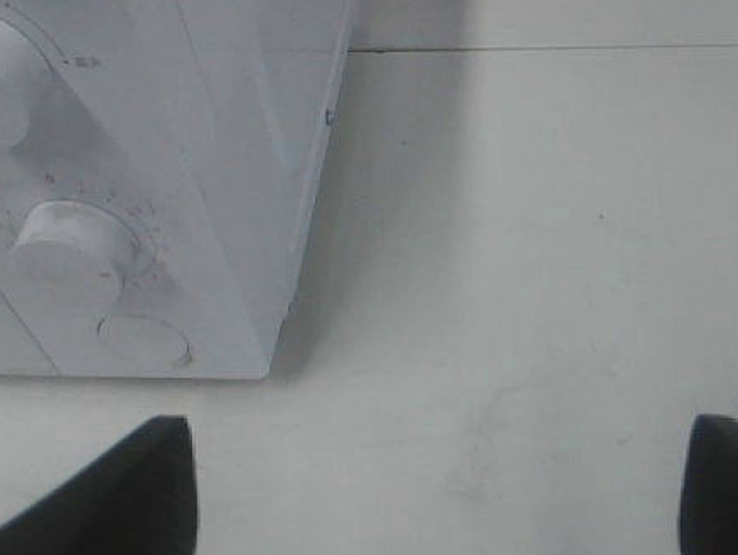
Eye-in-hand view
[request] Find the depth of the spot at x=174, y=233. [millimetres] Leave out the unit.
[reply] 297
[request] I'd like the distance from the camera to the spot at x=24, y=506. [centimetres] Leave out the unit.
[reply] 36.0
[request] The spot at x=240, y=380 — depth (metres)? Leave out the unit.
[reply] 0.388
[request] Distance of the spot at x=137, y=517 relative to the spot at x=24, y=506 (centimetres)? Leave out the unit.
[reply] 28.7
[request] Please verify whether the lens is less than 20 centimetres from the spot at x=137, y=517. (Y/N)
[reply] Y
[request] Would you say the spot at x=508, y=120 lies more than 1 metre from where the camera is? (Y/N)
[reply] N
